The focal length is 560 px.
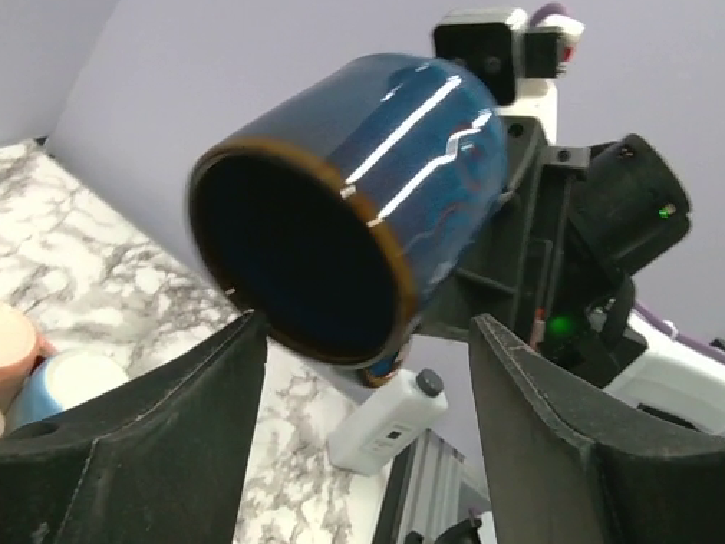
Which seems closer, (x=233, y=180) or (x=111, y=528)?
(x=111, y=528)

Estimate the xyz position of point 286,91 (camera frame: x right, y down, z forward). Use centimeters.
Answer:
(-10.5, -25.0, 77.6)

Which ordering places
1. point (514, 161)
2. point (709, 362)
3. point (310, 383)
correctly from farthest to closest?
point (310, 383) > point (709, 362) > point (514, 161)

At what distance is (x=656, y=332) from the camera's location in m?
0.397

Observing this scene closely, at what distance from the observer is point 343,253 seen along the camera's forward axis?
6.47 inches

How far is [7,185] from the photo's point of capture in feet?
2.421

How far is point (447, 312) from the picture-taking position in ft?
0.657

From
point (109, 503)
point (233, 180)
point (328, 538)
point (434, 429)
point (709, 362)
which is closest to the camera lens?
point (109, 503)

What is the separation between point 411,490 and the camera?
80.8cm

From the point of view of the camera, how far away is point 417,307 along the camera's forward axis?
12.6 centimetres

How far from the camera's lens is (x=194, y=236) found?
0.150 m

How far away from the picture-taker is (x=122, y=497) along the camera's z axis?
72mm

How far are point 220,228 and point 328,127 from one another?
0.047m

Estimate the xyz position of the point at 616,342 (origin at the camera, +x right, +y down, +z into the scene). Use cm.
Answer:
(15.7, 4.3, 34.0)

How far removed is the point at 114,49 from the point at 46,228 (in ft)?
0.915

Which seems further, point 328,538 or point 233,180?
point 328,538

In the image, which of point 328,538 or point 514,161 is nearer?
point 514,161

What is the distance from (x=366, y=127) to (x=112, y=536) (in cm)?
9.0

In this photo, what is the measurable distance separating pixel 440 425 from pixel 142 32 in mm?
744

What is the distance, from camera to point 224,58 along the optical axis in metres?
0.777

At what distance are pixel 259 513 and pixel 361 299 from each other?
0.550 m

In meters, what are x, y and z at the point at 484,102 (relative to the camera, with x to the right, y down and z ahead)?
(0.033, -0.046, 0.149)

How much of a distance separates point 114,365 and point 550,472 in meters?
0.527
